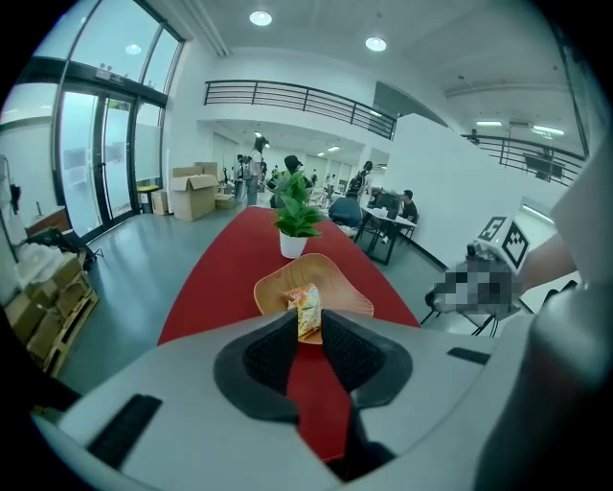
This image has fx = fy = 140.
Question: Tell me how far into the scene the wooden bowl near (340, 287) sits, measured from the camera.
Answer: That's 0.37 m.

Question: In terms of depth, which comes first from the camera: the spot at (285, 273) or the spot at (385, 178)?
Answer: The spot at (285, 273), I think.

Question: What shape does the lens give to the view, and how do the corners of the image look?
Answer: It is a wide, fisheye-like circular view with dark corners.

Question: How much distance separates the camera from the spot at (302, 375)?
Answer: That's 0.21 m.

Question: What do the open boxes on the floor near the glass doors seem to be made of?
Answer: Cardboard

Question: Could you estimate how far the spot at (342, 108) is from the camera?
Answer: About 3.46 m from the camera.

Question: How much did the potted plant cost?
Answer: Can't tell from the photo

